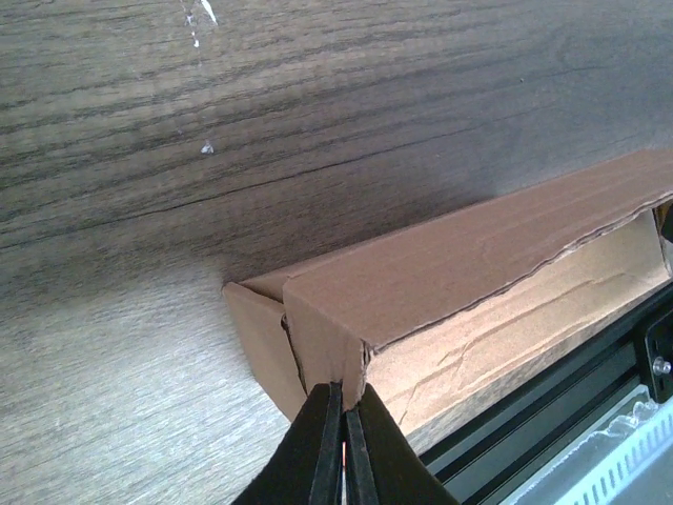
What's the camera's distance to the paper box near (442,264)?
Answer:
99 millimetres.
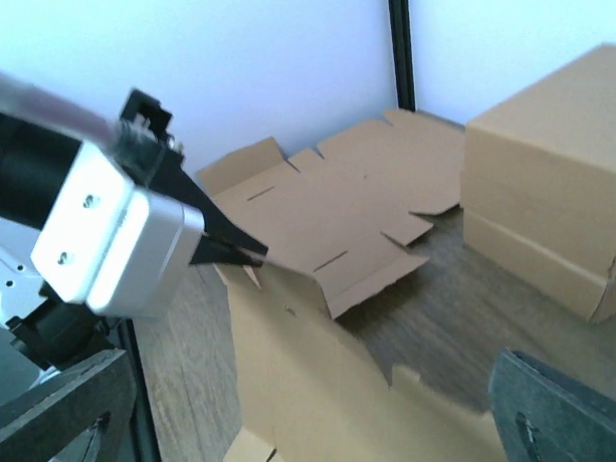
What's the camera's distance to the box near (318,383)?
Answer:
287 millimetres.
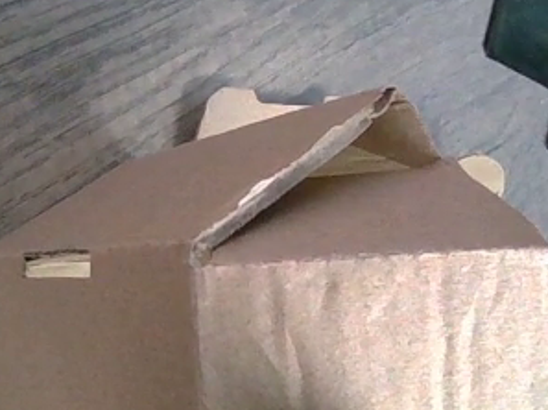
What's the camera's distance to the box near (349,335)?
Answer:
96 millimetres.
